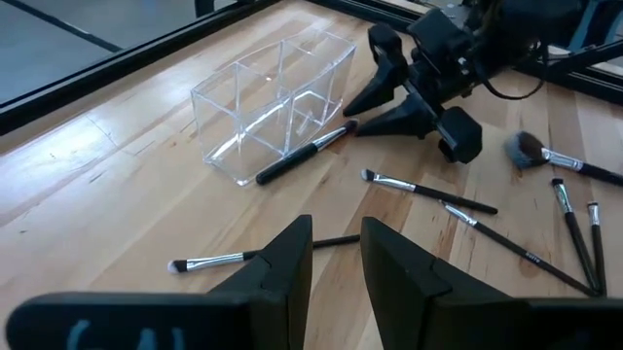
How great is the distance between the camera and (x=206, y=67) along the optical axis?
16.21 inches

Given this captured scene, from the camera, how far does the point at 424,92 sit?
0.338 meters

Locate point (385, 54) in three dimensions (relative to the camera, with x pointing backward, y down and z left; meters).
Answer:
(-0.361, -0.141, -0.083)

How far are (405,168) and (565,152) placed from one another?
0.745ft

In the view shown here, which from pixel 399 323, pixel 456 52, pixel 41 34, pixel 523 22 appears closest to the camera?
pixel 399 323

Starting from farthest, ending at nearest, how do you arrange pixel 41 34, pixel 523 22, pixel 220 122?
pixel 41 34, pixel 220 122, pixel 523 22

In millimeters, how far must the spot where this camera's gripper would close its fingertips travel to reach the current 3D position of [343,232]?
162

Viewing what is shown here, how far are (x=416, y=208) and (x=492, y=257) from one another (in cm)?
7.5

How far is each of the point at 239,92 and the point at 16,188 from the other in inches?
9.05

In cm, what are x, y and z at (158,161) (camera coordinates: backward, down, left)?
(-29.4, -1.5, 14.6)

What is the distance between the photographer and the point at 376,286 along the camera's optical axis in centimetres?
8.9

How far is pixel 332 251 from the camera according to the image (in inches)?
10.03

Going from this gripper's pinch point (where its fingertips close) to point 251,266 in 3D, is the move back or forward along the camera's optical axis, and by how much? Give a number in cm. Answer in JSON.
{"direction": "back", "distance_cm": 4.2}

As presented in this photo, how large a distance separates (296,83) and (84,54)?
2008 millimetres

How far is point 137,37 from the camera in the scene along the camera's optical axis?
6.649ft

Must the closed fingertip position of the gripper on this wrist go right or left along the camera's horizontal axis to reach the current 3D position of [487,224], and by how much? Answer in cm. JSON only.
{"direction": "right", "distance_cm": 15.4}

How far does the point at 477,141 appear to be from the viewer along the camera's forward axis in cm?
30.6

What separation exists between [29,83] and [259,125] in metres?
1.889

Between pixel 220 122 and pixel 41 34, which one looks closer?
pixel 220 122

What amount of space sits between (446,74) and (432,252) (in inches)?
7.27

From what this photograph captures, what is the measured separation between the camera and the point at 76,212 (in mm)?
247

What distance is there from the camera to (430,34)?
296 millimetres

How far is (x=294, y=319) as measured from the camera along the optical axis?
0.207 ft

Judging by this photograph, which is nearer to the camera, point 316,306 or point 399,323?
point 399,323

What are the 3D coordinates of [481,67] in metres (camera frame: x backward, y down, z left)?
(-0.324, -0.114, -0.174)

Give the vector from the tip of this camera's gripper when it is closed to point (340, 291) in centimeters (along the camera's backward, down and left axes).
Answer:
(-12.4, 6.5, -1.0)

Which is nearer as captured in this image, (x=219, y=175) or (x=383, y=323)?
(x=383, y=323)
